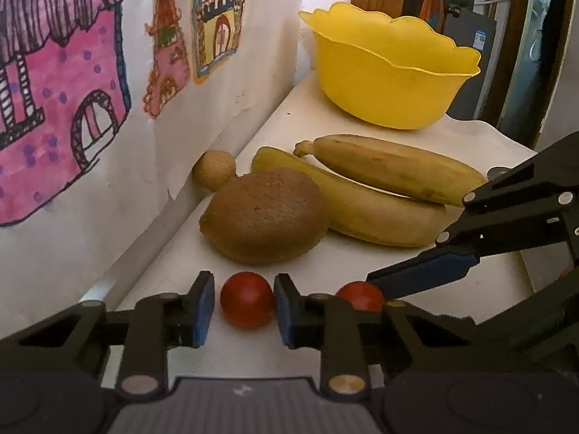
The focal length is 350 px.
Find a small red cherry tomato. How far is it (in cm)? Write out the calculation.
Pixel: (247, 301)
Opposite edges: (246, 271), (246, 328)
Span in pixels = 328 − 271 = 57 px
Real span ≈ 2.6 cm
Depth = focal length × real span / span in pixels = 350 × 2.6 / 57 = 16.0 cm
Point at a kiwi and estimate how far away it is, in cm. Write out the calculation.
Pixel: (265, 217)
Opposite edges: (202, 233), (325, 203)
Span in pixels = √((325 − 202)² + (233 − 203)²) = 127 px
Real span ≈ 6.8 cm
Depth = focal length × real span / span in pixels = 350 × 6.8 / 127 = 18.7 cm
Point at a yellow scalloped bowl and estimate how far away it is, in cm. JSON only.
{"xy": [392, 73], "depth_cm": 29.3}
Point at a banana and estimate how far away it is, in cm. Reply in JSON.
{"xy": [411, 172], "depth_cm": 19.3}
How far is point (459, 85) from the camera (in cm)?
30.5
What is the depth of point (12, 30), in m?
0.07
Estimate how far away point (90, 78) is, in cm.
10.5
